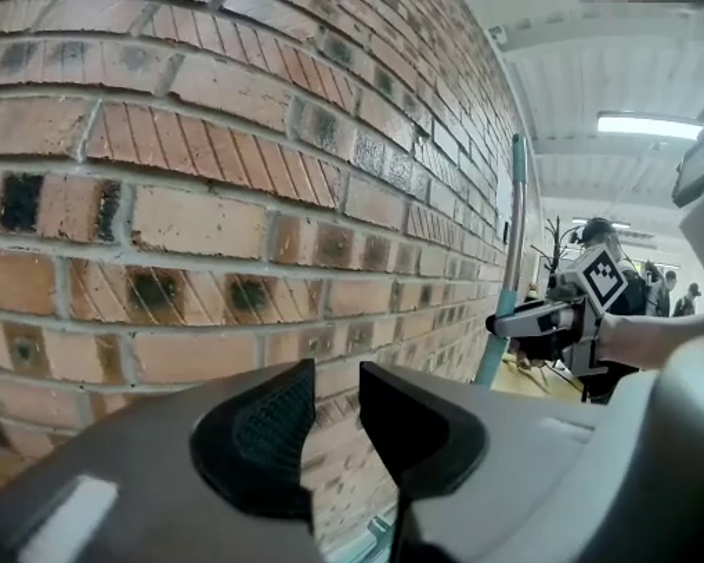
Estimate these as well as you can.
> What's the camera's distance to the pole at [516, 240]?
9.8 in
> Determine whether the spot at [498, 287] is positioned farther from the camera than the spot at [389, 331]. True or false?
true
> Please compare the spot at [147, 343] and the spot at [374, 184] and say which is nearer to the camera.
the spot at [147, 343]
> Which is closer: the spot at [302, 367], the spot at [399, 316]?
the spot at [302, 367]
